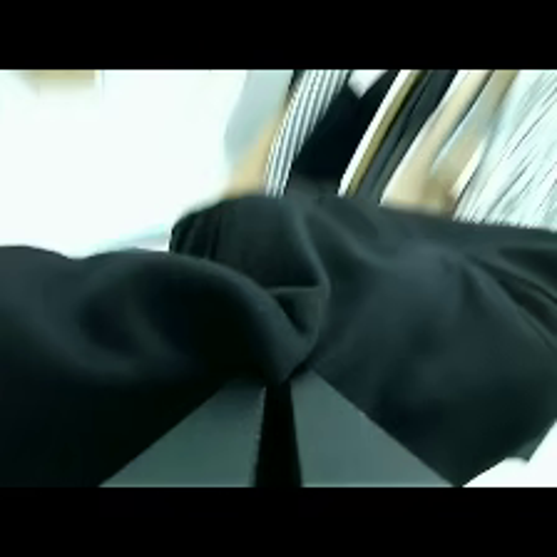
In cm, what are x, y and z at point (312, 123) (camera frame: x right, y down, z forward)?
(9.0, -28.5, 103.1)

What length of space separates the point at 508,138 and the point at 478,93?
0.262 ft

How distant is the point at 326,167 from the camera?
1051 millimetres

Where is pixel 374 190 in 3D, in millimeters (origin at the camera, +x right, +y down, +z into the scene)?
(196, -167, 1021)

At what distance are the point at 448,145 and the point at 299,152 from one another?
26.1 centimetres

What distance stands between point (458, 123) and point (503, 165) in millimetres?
93

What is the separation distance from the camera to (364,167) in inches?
39.90

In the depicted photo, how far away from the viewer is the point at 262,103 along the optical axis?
1.037m

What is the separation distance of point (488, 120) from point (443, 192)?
12.9 cm

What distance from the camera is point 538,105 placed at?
85.6 centimetres

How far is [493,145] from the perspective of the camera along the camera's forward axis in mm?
900

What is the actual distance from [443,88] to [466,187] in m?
0.157

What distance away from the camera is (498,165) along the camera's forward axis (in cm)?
90.8

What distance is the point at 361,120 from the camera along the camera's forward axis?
3.239 feet

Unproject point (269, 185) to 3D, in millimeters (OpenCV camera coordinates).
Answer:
(19, -192, 1120)

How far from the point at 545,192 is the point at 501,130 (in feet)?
0.381

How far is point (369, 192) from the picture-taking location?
40.47 inches

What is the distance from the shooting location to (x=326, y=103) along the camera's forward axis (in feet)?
3.295
